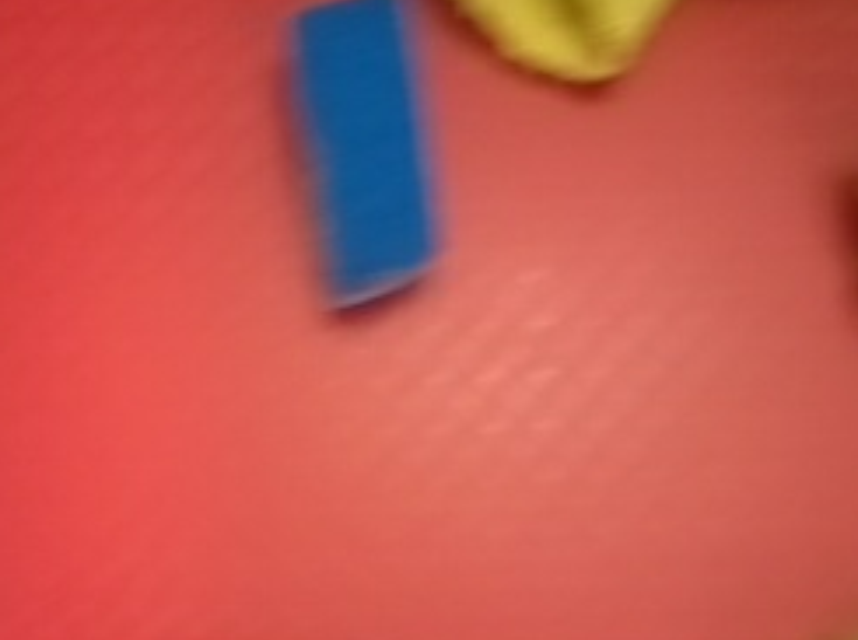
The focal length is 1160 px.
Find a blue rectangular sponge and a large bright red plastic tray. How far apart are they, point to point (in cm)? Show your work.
Blue rectangular sponge: at (358, 113), depth ≈ 25.0 cm
Large bright red plastic tray: at (33, 463), depth ≈ 26.3 cm
Offset in the image plane ≈ 10.6 cm
Depth offset = 26.3 − 25.0 = 1.3 cm
Total distance = √(offset in the image plane² + depth offset²) = √(10.6² + 1.3²) = 10.7 cm
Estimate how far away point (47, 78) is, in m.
0.28
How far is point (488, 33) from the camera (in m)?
0.27
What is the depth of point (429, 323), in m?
0.26
